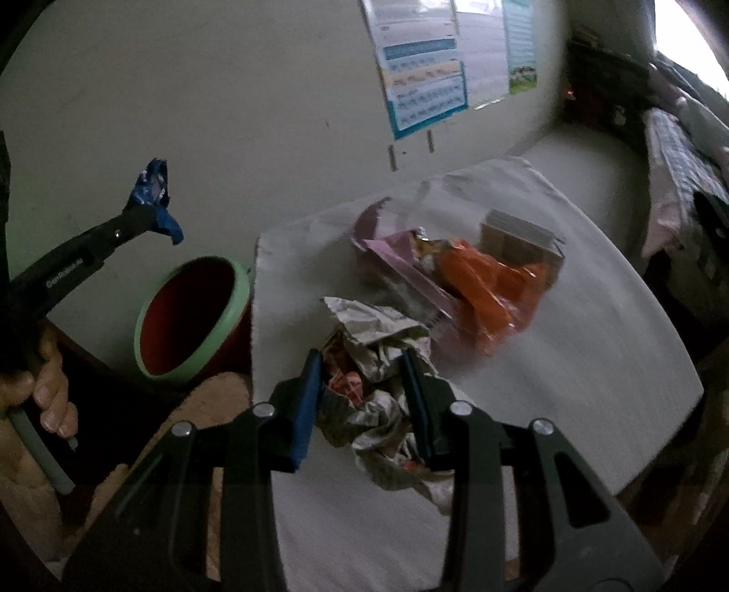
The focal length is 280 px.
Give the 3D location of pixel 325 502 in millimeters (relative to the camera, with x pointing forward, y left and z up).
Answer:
(200, 34, -197)

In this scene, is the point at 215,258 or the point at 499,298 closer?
the point at 499,298

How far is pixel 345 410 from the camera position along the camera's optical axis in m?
0.100

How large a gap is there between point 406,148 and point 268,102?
445mm

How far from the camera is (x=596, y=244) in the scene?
295 mm

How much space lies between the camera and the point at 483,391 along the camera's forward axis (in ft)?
0.773

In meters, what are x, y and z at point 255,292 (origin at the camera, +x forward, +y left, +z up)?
(0.382, 0.154, -0.006)

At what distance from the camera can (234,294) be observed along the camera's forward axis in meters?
0.346

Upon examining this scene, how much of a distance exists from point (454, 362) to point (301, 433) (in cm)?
22.1

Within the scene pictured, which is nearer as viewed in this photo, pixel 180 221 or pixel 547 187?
pixel 547 187

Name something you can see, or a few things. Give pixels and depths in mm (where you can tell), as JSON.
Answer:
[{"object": "blue wrapper", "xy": [152, 191]}, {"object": "white table", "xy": [570, 364], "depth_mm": 222}, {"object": "bin", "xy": [191, 319], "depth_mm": 473}, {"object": "pink wrapper", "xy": [401, 269], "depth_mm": 265}, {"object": "orange wrapper", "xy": [492, 283], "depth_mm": 248}, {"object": "crumpled paper wad", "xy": [378, 383], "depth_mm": 112}]

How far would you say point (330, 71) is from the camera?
0.491m

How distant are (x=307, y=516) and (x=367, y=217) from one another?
0.355 meters

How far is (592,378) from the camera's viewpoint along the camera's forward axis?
8.05 inches

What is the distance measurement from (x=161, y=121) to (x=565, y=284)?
2.270ft

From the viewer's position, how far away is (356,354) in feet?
0.371

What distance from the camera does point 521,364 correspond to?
24.0cm

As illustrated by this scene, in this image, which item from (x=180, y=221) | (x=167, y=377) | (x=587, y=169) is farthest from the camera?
(x=587, y=169)
